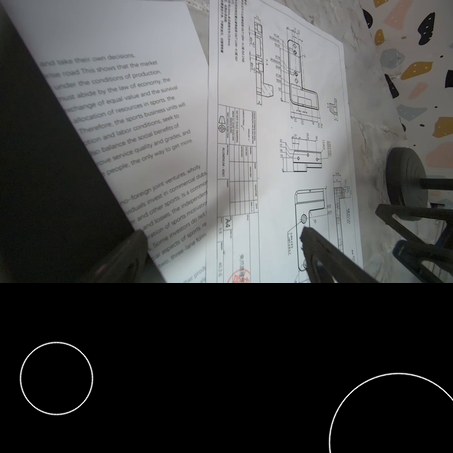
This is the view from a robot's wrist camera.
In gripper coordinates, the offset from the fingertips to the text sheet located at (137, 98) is 2.2 inches left, 2.7 inches up and 1.8 inches forward.
